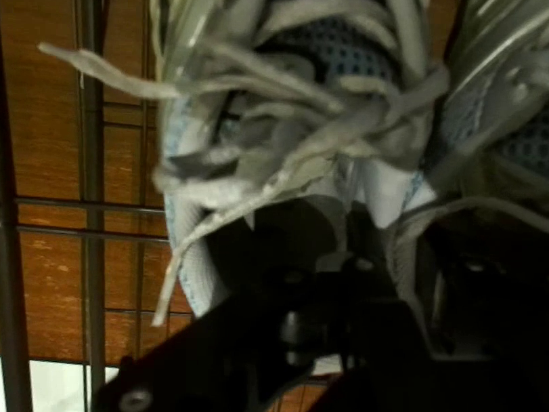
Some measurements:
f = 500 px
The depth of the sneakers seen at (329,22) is 13.3 cm.
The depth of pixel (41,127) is 55.7 cm.
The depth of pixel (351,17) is 13.1 cm.
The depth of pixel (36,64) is 52.8 cm.
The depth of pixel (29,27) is 51.2 cm.
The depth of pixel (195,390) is 8.8 cm.
